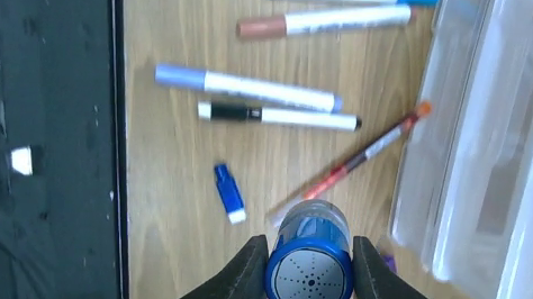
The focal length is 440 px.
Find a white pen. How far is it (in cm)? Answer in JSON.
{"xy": [172, 75], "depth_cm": 27.7}
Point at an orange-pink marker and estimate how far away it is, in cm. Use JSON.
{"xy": [379, 16], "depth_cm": 29.8}
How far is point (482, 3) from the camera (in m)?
0.26
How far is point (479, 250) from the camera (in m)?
0.24
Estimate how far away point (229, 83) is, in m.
0.29
